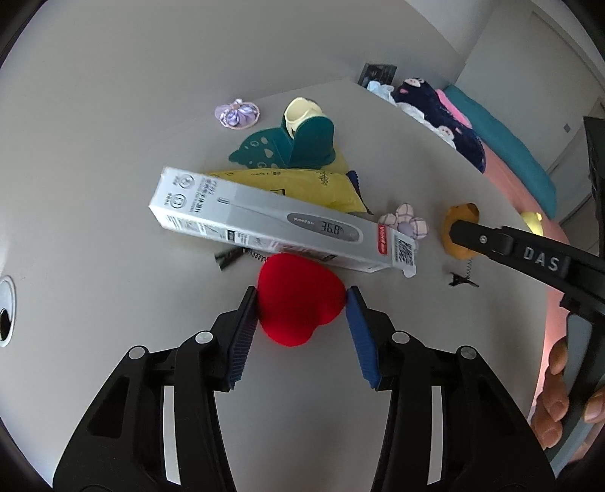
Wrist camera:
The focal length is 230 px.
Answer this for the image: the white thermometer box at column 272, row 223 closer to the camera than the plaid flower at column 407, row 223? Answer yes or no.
yes
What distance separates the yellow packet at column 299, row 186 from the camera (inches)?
6.2 in
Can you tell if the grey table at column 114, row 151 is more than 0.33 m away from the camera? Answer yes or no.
no
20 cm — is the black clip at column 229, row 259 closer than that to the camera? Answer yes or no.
yes
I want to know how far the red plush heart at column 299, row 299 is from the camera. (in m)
0.108 m
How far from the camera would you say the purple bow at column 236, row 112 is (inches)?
7.9 in
